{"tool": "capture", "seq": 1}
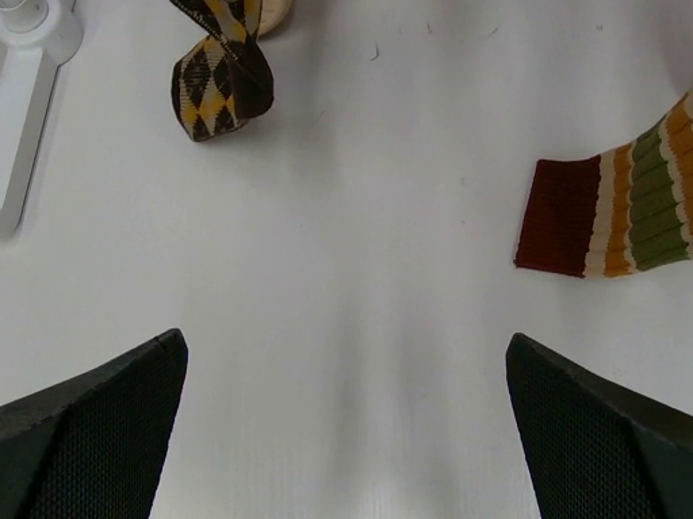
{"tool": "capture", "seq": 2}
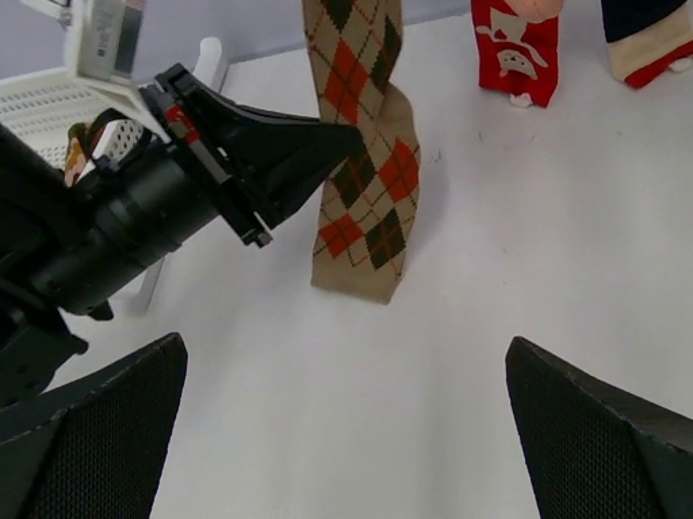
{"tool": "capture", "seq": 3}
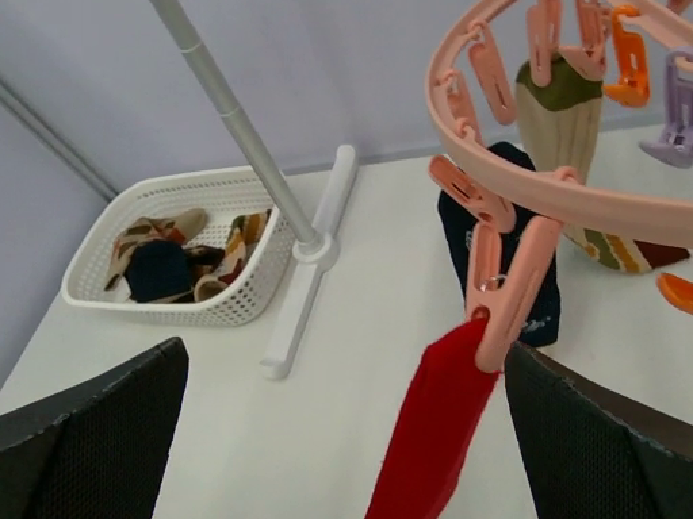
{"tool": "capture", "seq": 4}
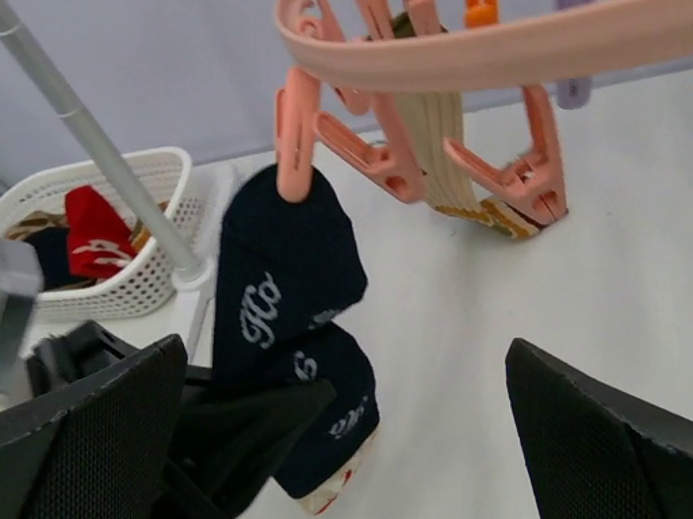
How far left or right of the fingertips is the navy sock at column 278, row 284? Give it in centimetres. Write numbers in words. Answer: Left by three centimetres
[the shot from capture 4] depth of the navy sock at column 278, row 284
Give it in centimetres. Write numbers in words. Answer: Twenty-four centimetres
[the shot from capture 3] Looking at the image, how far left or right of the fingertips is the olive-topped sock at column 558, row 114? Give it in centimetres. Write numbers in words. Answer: Right by fifteen centimetres
